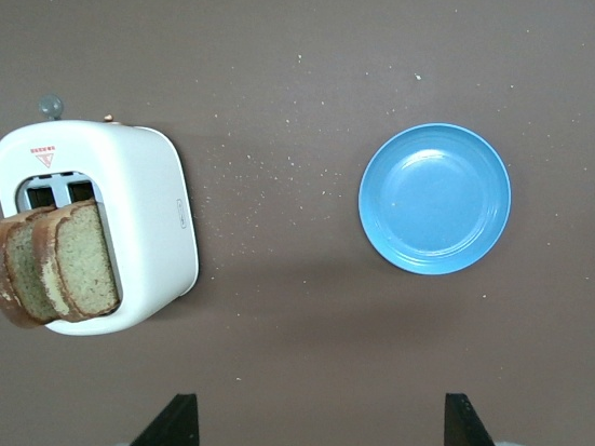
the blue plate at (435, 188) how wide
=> approximately 7.8 in
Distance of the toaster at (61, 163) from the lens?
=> approximately 16.0 in
